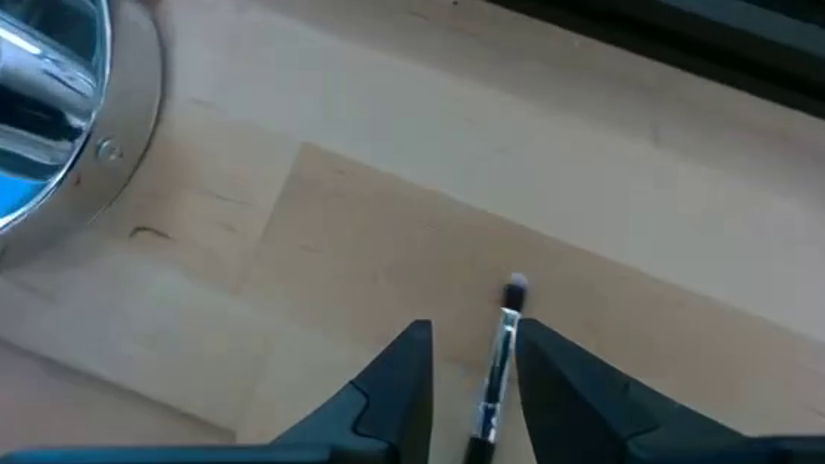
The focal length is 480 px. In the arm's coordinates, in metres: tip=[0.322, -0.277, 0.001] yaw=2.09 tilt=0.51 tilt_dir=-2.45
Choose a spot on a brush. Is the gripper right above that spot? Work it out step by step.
Brush: at (478, 458)
Going straight down, the gripper lands at: (484, 343)
Offset right in the picture ≈ -0.002 m
Offset up in the picture ≈ -0.029 m
Picture right, in the arm's axes = (cos(yaw), sin(yaw)) = (cos(2.09), sin(2.09)) = (-0.496, 0.868)
Picture up, in the arm's axes = (-sin(yaw), cos(yaw)) = (-0.868, -0.496)
Move = offset right × picture right + offset up × picture up = -0.002 × (-0.496, 0.868) + (-0.029) × (-0.868, -0.496) = (0.026, 0.013) m
New position = tip + move = (0.322, -0.277) + (0.026, 0.013) = (0.348, -0.264) m
Length of the move = √(0.026² + 0.013²) = 0.029 m
Lined up (within 0.02 m)? 0.029 ≥ 0.02, so no
